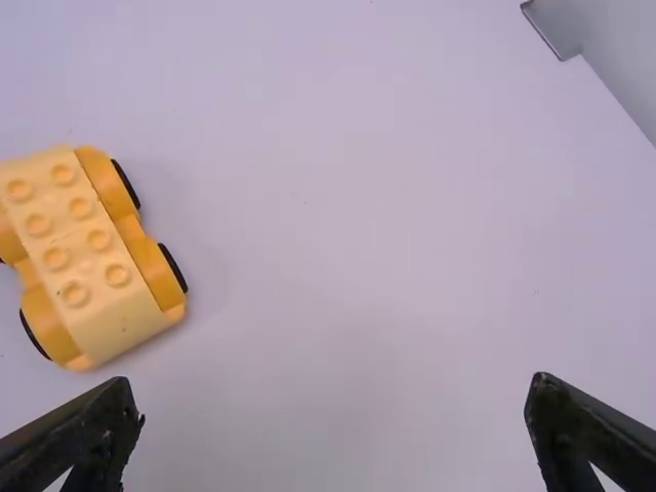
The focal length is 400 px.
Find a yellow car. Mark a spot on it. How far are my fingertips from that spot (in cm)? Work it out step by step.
Where the fingertips would meet: pixel (332, 398), depth ≈ 9.5 cm
Yellow car: pixel (82, 255), depth ≈ 15.5 cm
Ahead = object depth - fingertip depth = 15.5 - 9.5 = 6.0 cm
Right of the fingertips ≈ -9.7 cm
Down from the fingertips ≈ -3.3 cm
Total distance = √(ahead² + right² + down²) = √(6.0² + (-9.7)² + (-3.3)²) = 11.9 cm
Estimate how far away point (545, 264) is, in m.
0.27
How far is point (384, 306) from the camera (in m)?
0.23
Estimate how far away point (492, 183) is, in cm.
28.0
